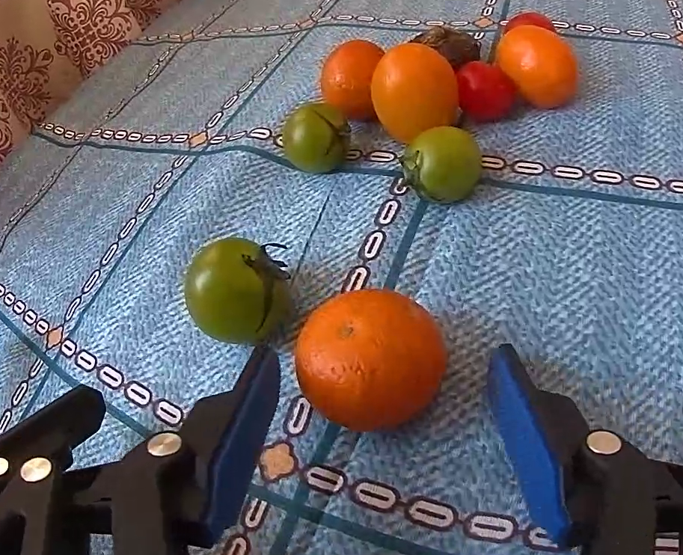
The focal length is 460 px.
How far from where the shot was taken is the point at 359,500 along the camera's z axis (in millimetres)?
114

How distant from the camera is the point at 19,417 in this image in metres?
0.16

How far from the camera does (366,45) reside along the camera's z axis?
0.626 feet

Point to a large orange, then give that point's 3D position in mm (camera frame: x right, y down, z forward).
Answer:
(371, 359), at (7, 19, 106)

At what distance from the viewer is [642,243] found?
0.427ft

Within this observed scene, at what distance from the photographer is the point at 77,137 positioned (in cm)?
30.1

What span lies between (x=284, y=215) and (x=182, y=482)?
0.424ft

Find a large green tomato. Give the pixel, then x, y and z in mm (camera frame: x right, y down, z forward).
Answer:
[234, 290], at (-32, 4, 137)

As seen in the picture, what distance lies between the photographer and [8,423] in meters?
0.16

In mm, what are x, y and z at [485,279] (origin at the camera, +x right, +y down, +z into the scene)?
(46, 1, 142)

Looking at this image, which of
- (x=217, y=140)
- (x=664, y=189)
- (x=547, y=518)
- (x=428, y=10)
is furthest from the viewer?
(x=428, y=10)

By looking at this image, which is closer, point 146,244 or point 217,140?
point 146,244

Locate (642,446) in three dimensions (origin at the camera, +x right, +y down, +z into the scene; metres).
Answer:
(0.077, 0.047, 0.096)

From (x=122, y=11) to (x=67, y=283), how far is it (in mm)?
366

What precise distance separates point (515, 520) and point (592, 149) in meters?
0.14

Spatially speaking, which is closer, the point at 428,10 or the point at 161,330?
the point at 161,330

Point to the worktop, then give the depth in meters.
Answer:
[610, 273], 0.128 meters

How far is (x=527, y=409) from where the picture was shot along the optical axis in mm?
85

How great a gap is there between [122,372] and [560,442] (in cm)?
15.2

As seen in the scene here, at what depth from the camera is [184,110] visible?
0.882 ft
